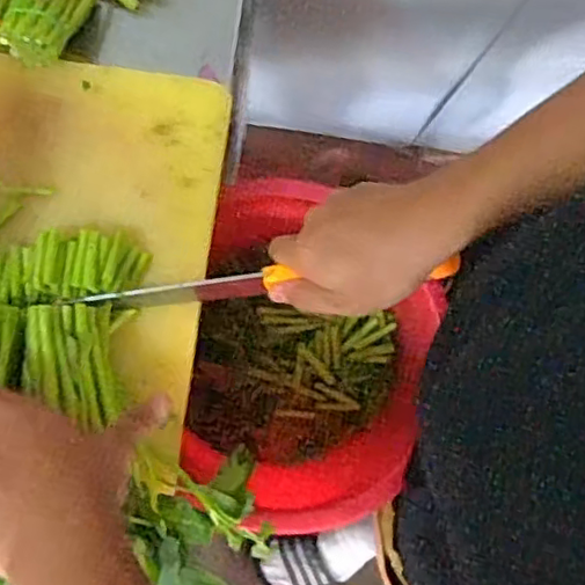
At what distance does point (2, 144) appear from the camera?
571 mm

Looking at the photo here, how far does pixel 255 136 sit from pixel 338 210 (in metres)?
1.000

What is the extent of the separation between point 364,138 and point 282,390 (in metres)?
0.792

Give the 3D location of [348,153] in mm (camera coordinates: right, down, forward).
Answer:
(113, -299, 1475)

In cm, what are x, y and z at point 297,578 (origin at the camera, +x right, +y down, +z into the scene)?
(0.2, 51.2, 133.2)

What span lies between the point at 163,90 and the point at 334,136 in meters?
0.900

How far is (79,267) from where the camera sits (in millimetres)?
535

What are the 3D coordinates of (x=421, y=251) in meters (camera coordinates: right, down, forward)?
(0.080, -0.028, 0.454)

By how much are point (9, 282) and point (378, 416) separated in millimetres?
413

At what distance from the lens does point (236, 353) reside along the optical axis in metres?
0.785

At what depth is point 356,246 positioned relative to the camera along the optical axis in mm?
472

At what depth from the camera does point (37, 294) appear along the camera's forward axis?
0.534 m

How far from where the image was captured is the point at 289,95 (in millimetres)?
1288

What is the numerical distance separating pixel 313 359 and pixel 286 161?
2.556ft

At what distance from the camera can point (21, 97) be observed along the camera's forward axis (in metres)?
0.570

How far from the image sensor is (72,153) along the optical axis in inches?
22.38

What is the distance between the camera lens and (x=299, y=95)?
128.4 cm

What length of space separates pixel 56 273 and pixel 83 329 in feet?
0.168
